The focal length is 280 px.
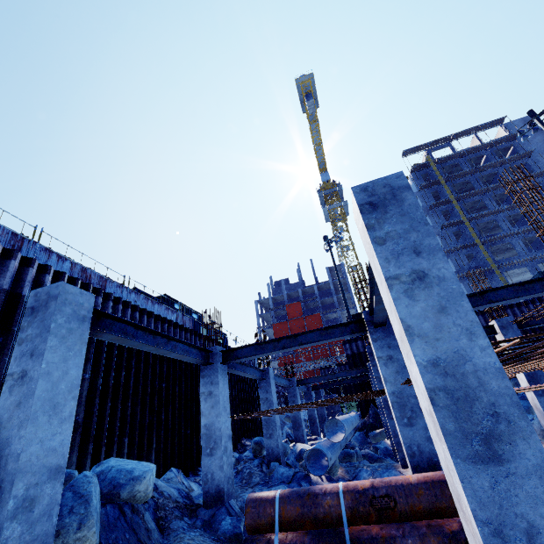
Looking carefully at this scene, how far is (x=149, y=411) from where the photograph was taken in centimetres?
1167

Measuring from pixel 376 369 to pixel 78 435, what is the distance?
1062 centimetres

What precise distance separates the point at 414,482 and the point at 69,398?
5.89 meters

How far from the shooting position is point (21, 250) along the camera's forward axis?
10.9 m

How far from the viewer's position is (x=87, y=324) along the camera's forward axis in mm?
4514

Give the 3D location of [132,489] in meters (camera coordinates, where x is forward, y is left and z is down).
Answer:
(5.38, 2.68, 4.18)

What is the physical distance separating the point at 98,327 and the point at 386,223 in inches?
197

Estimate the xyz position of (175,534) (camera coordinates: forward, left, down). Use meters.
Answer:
(5.66, 1.96, 5.34)

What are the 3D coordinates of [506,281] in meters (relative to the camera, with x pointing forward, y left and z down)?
(36.46, -30.78, 1.25)

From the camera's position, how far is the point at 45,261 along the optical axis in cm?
1167

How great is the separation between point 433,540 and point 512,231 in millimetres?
45232

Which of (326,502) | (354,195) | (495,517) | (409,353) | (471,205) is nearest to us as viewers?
(495,517)

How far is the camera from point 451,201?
140ft

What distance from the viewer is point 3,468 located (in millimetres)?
3221

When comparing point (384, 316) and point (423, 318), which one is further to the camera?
point (384, 316)

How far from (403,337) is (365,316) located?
5.11 meters

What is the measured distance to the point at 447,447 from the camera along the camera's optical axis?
82.6 inches

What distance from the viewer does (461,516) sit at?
90.0 inches

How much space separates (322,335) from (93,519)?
591cm

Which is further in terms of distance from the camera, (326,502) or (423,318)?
(326,502)

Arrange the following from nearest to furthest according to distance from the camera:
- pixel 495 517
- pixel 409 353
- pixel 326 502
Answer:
pixel 495 517 → pixel 409 353 → pixel 326 502

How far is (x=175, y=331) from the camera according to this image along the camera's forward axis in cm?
1483
